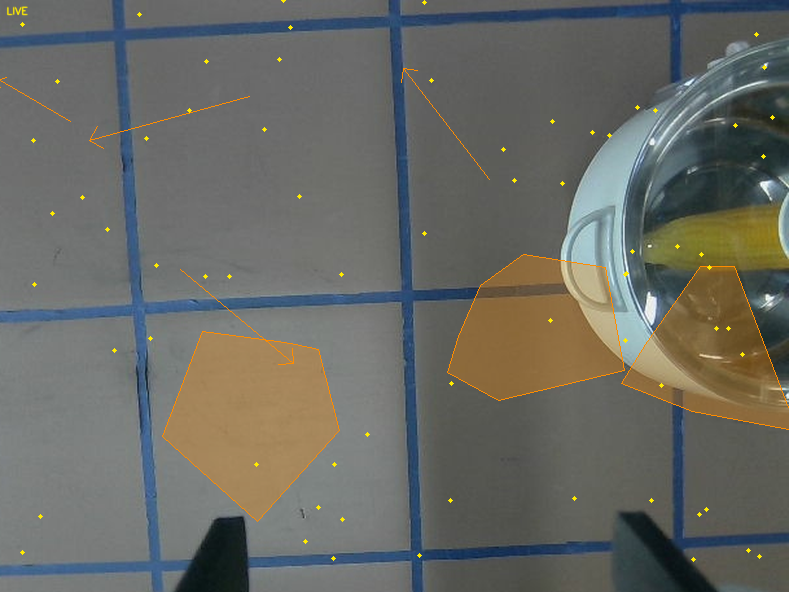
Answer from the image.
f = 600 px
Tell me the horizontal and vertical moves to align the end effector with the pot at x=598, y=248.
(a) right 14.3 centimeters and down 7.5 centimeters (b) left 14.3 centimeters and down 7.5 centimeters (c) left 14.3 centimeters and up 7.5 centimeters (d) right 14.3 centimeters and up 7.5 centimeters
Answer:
d
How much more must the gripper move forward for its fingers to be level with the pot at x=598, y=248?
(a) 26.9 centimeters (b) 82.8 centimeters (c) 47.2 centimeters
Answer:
a
